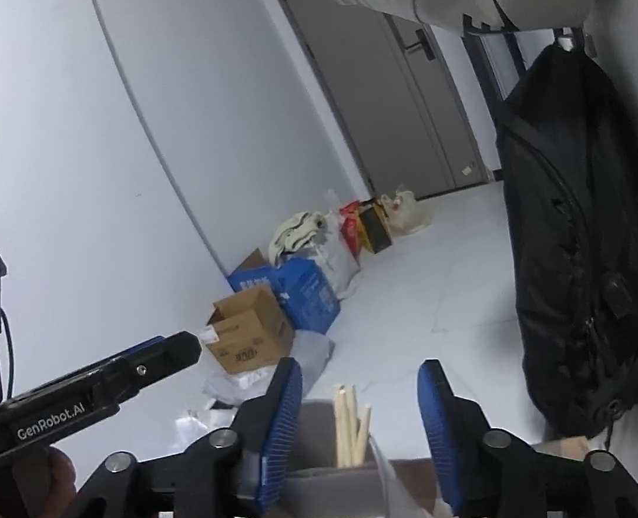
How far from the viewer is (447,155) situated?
2.236m

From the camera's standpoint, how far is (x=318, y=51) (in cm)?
223.1

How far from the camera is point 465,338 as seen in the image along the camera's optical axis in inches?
41.86

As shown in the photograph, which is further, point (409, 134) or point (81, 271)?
point (409, 134)

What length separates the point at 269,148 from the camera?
1889 mm

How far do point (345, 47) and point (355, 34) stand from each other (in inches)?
4.82

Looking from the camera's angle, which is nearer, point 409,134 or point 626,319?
point 626,319

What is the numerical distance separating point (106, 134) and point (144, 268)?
0.516 meters

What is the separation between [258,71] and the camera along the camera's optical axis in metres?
1.929

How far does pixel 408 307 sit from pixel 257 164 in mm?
1025

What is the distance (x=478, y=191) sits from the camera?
2099mm

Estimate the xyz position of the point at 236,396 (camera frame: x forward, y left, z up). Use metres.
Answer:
(1.149, 0.289, -0.461)

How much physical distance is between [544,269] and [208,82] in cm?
175.4

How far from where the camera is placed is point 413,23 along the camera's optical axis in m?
1.857

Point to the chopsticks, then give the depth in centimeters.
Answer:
(351,425), 21.2 centimeters

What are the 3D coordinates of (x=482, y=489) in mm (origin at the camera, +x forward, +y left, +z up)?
(61, -34, -50)

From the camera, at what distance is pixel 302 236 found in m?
1.497
